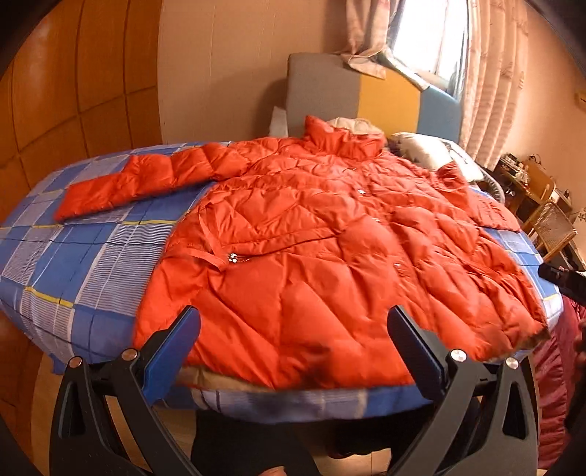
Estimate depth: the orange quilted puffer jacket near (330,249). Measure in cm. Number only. 25.0
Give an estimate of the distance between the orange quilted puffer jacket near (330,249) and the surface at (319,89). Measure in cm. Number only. 107.3
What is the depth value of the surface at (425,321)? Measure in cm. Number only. 18.0
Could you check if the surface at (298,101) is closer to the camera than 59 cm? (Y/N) N
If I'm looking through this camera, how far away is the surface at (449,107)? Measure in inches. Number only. 39.3
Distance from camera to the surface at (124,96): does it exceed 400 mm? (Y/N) Y
